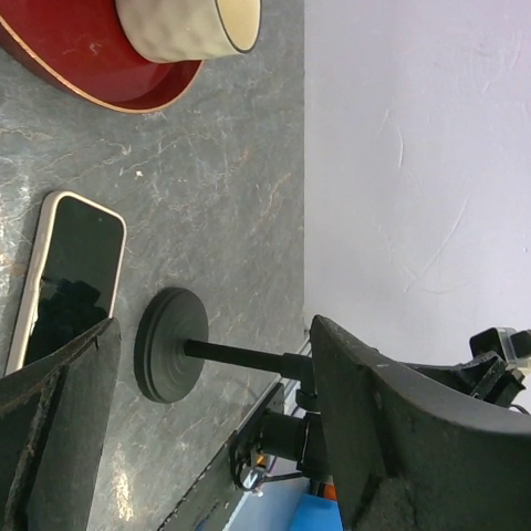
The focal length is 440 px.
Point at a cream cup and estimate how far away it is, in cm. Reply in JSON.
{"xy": [167, 30], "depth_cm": 31.2}
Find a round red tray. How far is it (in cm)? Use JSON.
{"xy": [72, 41], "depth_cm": 28.6}
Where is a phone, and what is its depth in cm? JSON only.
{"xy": [79, 243], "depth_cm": 29.7}
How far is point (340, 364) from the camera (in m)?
0.11
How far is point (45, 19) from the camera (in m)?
0.27
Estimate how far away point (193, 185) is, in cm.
44.9
